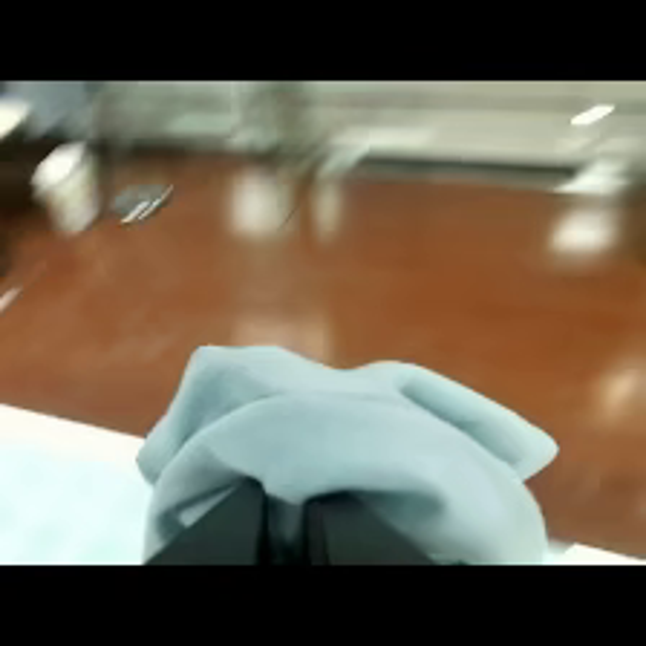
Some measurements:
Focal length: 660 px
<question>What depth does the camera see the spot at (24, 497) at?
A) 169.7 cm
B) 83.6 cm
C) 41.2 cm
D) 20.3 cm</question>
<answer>B</answer>
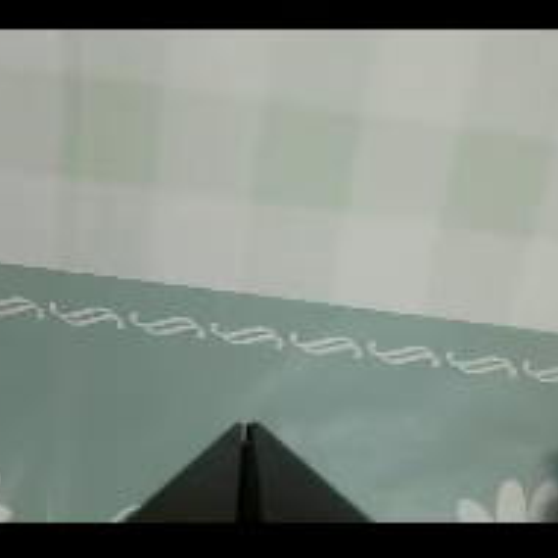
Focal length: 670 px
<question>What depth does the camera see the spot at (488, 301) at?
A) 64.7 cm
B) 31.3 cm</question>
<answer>B</answer>
